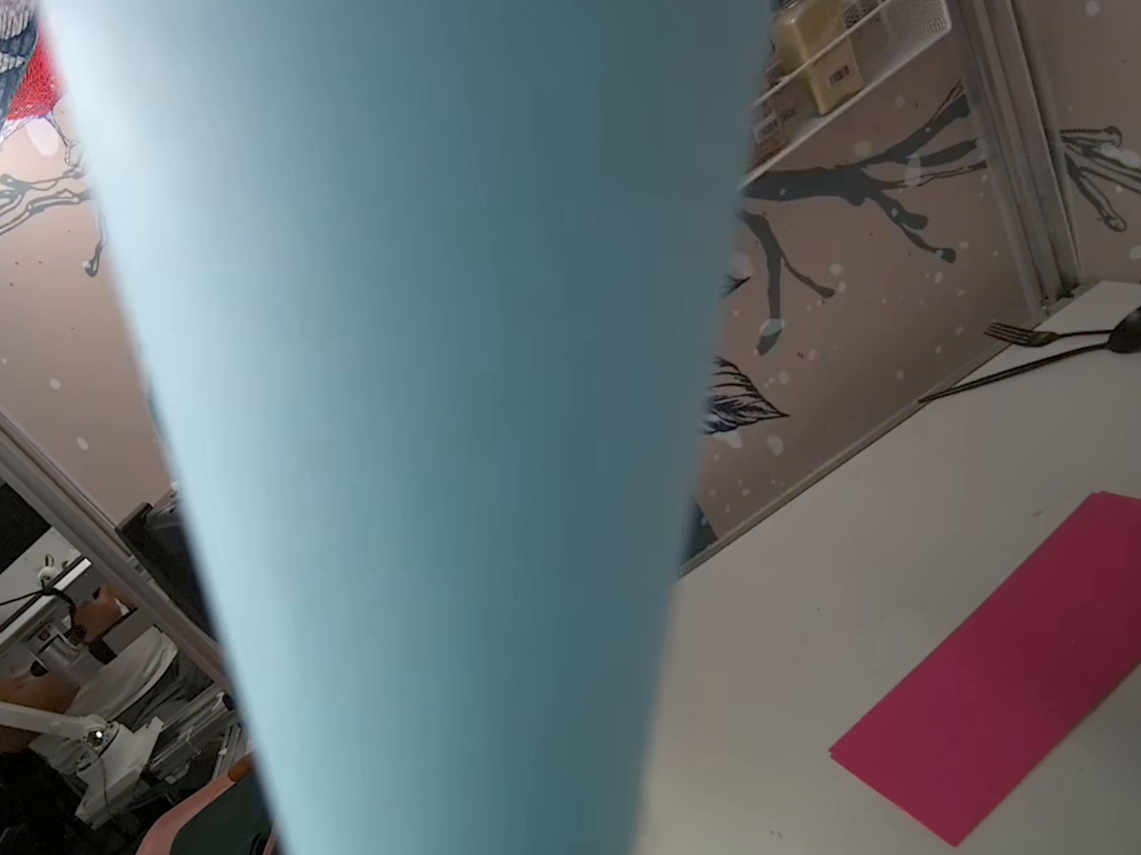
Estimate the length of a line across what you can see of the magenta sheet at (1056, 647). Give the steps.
Physical size ~ 10.3 cm
Edge pixels: (998, 588), (1106, 697)
Apparent size = sqrt((1106 - 998)**2 + (697 - 588)**2) = 153 px
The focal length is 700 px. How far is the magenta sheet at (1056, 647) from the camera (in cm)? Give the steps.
Depth = focal length * physical size / apparent size = 700 * 10.3 / 153 = 47.1 cm
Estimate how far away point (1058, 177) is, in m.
0.736
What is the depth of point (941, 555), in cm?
60.4
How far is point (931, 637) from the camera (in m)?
0.553
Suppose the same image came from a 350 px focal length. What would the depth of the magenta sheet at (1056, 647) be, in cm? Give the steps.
Depth = focal length * physical size / apparent size = 350 * 10.3 / 153 = 23.6 cm
